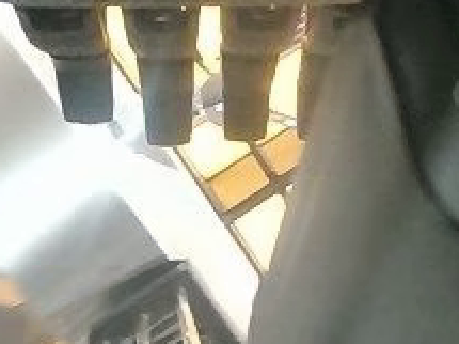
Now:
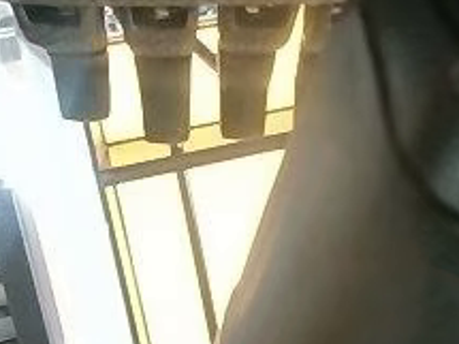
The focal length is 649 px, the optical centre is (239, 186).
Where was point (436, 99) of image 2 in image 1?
on the gripper
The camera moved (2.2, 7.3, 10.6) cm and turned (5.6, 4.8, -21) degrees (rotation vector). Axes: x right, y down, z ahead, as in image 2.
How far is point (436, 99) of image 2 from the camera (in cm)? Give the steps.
In image 1: it moves with the camera, so can't triangulate
Depth by eye ≈ 5.0 cm
